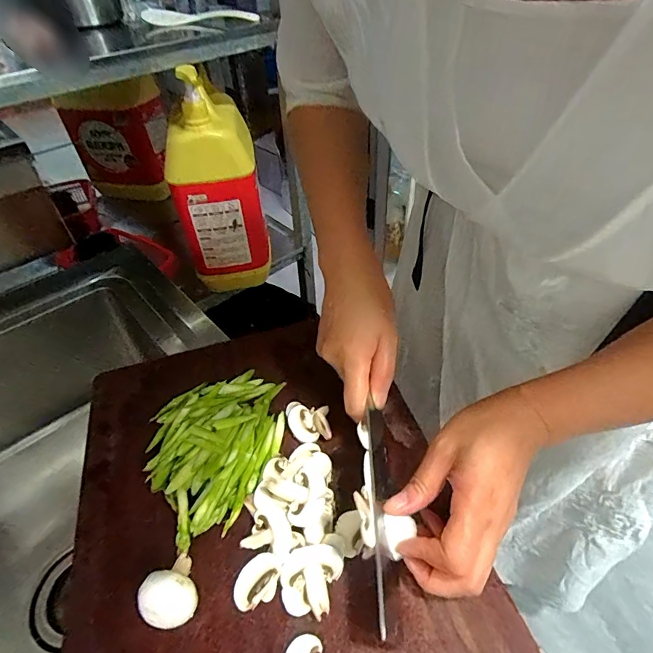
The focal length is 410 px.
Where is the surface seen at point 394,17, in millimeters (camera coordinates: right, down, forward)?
(37, -167, 223)

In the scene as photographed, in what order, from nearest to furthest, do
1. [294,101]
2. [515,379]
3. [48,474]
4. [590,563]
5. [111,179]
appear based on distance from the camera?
[294,101] → [515,379] → [48,474] → [590,563] → [111,179]

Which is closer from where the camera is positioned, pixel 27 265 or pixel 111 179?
pixel 27 265

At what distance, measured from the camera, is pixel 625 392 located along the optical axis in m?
0.271

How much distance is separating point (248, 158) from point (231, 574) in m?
0.600

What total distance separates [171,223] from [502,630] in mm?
1053

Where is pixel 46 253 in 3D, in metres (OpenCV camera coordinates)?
(-0.582, -0.152, 0.860)

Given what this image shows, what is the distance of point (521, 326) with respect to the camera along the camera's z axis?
408mm

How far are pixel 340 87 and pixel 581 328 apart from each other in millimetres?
302

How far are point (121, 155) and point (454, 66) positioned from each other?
96.3 cm

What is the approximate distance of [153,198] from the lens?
1021 mm

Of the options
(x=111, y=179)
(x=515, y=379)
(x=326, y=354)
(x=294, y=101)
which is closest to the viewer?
(x=326, y=354)

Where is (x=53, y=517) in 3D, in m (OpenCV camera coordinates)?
(-0.360, 0.252, 0.546)

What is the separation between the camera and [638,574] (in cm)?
91.3

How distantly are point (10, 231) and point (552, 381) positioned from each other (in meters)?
0.921

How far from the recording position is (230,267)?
0.765m

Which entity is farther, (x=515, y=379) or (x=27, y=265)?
(x=27, y=265)

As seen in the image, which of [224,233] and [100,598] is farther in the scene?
[224,233]

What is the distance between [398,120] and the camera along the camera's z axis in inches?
10.15

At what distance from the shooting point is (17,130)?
37.37 inches

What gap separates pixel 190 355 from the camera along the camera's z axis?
0.429 meters

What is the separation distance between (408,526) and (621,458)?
0.397 meters

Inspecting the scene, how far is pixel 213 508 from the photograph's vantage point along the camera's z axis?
0.303 meters
